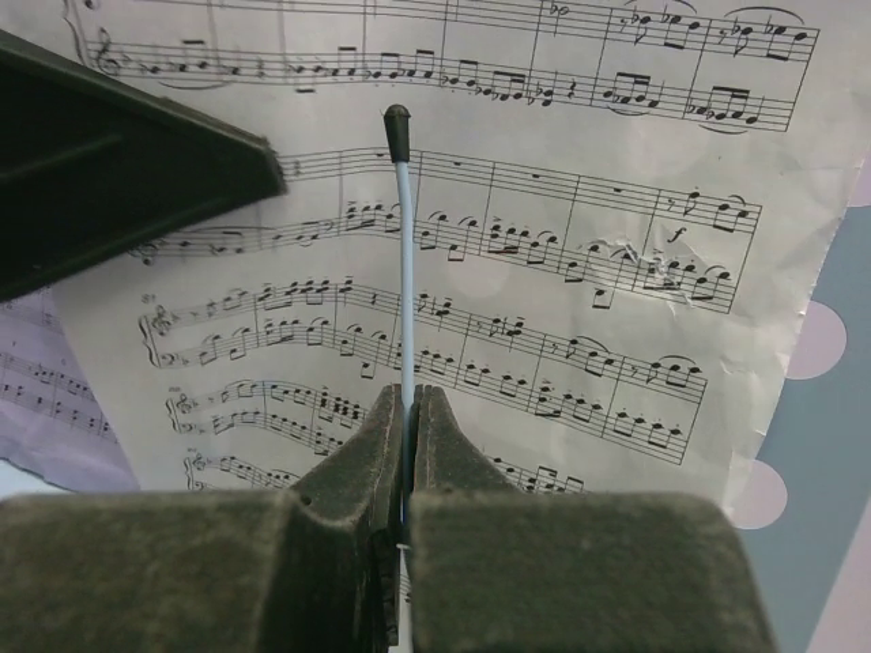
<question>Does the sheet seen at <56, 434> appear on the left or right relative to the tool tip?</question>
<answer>left</answer>
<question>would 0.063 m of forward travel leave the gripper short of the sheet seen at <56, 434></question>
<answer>no</answer>
